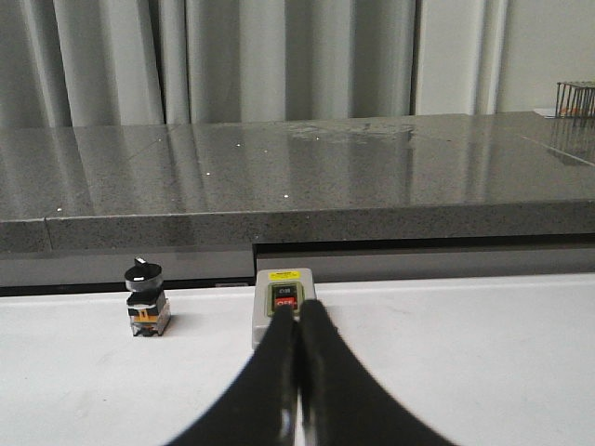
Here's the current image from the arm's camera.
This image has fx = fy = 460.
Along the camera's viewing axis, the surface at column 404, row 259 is 0.547 metres out.
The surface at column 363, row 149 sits 0.799 metres from the camera.
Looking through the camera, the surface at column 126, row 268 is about 0.537 metres away.
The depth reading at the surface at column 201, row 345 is 0.443 metres.
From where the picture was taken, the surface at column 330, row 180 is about 0.621 metres away.
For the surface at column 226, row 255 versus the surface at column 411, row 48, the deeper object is the surface at column 411, row 48.
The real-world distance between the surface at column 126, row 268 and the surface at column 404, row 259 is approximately 0.328 metres.
